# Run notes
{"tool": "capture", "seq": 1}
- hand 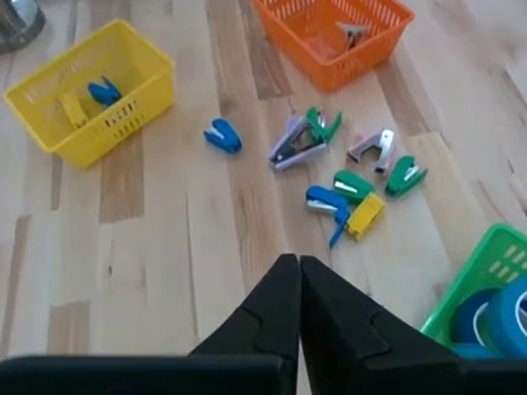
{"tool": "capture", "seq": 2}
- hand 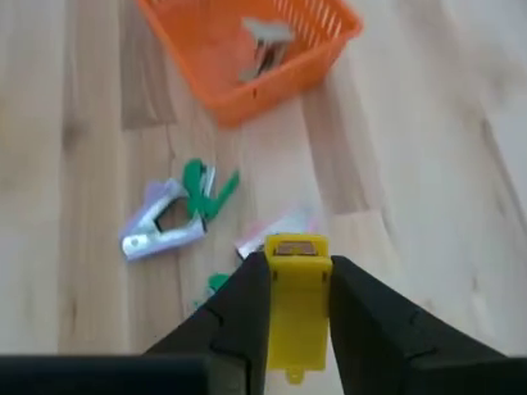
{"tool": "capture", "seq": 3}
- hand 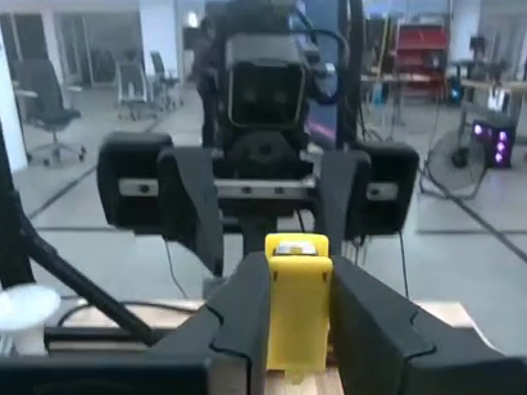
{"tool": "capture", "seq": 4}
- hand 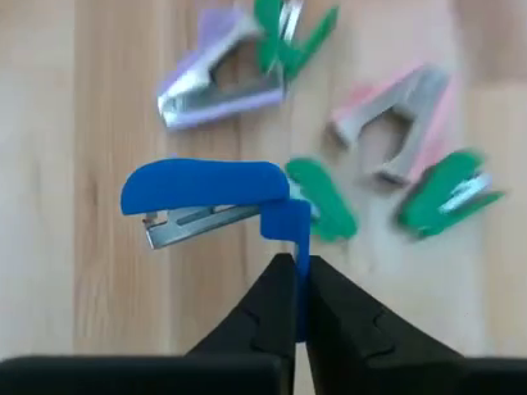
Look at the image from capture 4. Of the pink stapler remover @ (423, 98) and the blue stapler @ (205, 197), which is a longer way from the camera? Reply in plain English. I'd go with the pink stapler remover.
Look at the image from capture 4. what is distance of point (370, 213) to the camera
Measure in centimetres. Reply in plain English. Maybe 17.8cm.
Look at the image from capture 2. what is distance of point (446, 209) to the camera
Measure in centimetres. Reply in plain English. Maybe 27.7cm.
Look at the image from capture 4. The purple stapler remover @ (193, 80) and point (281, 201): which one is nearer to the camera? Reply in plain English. Should be point (281, 201).
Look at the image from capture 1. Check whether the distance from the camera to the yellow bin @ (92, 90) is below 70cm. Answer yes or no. Yes.
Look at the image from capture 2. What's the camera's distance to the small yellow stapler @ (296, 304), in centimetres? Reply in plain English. 10.4cm.
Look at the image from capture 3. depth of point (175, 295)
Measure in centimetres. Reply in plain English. The depth is 234.4cm.
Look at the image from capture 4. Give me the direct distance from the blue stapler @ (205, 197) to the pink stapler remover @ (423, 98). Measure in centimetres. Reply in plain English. About 11.4cm, straight-line.
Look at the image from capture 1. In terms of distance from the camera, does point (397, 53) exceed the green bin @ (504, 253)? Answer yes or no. Yes.
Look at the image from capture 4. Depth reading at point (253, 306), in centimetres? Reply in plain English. Depth: 7.5cm.
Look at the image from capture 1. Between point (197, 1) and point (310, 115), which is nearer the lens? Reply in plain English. Point (310, 115) sits closer.
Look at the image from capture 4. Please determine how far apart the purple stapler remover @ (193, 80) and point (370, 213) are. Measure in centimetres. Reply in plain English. Estimated: 9.4cm.
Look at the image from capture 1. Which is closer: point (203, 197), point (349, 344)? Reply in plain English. Point (349, 344) is closest.
